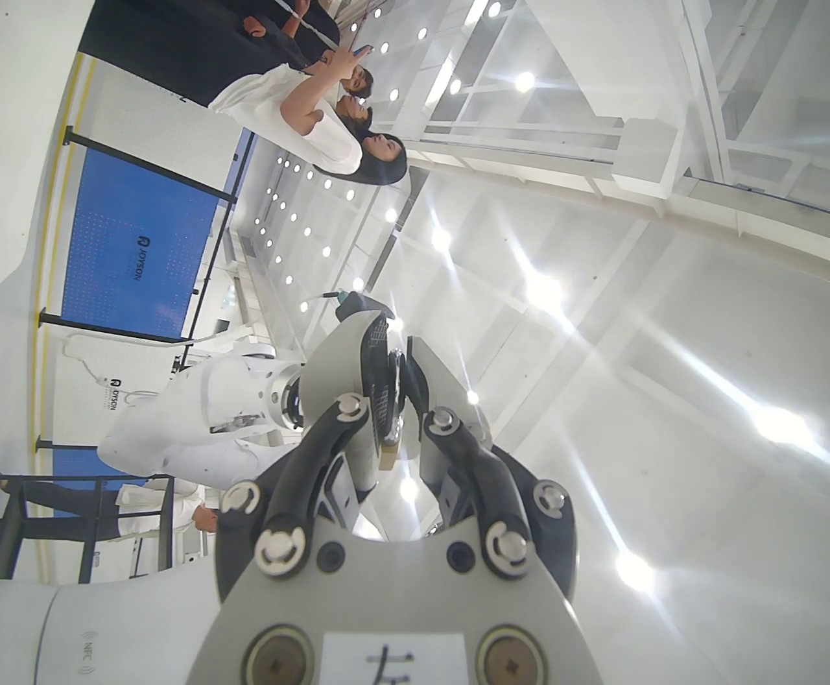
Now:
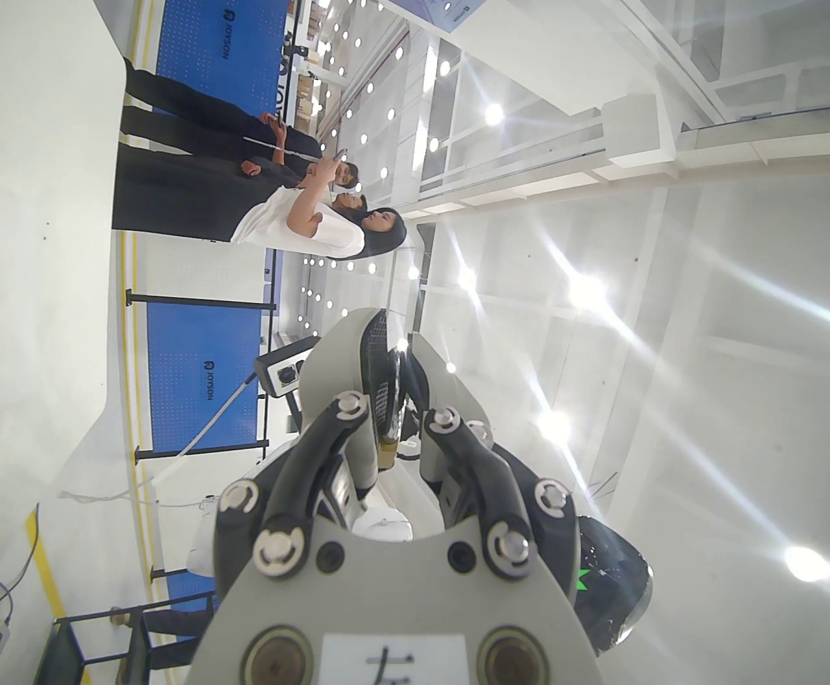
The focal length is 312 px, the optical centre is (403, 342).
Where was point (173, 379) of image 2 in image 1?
[98, 245]
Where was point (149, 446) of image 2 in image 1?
[57, 311]
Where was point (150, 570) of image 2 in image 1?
[36, 439]
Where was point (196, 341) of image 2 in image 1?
[134, 210]
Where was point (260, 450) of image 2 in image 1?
[183, 348]
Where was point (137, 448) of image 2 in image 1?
[43, 310]
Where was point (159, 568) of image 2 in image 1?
[46, 439]
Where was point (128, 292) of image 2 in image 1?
[69, 129]
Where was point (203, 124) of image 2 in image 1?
out of view
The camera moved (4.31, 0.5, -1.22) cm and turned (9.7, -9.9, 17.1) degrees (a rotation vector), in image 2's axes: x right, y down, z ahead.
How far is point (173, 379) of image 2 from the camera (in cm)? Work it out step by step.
Same point in image 1: (98, 245)
Lens distortion: too large to triangulate
Estimated depth ≈ 280.0 cm
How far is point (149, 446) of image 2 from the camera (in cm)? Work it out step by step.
Same point in image 1: (57, 311)
Lens distortion: too large to triangulate
Estimated depth ≈ 288.0 cm
